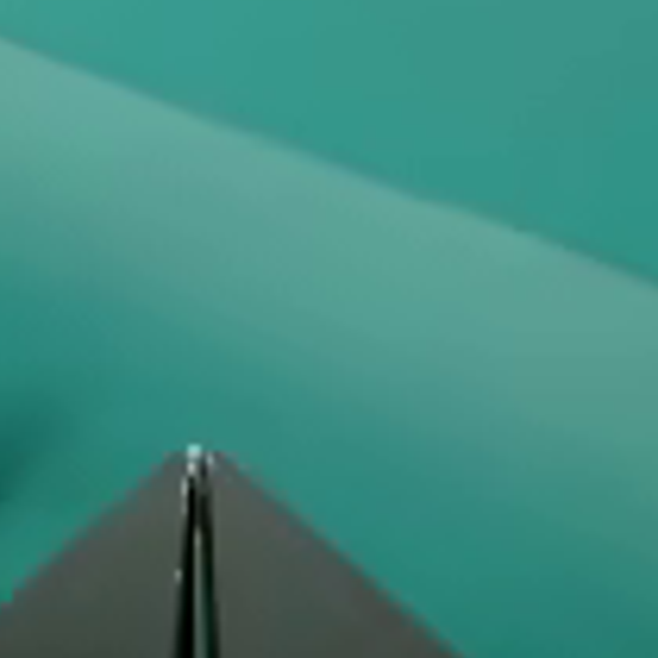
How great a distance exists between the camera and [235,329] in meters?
0.72

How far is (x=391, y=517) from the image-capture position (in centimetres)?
64.1

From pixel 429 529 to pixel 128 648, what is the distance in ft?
1.73

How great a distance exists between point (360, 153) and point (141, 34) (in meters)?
0.17

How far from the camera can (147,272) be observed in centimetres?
74.4

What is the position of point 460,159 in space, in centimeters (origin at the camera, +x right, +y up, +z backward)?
(6.8, 8.9, -76.9)

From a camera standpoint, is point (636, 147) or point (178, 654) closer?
point (178, 654)

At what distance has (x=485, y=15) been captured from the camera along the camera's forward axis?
0.83 meters

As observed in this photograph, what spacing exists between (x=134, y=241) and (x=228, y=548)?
630 millimetres

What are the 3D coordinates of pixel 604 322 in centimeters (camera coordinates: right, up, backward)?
(12.6, 0.3, -69.2)

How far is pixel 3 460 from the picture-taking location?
0.69 m

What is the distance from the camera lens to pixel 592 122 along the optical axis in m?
0.78

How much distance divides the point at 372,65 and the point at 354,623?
0.72 m

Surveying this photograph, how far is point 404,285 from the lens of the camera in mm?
717

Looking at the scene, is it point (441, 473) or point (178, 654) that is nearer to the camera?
point (178, 654)

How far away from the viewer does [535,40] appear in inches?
32.20

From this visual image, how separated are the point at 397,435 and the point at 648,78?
261 millimetres

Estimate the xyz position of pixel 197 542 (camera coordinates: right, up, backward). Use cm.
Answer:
(-1.3, -2.1, -14.4)

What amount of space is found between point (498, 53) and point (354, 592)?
71.5 cm

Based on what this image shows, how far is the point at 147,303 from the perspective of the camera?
73.1 centimetres
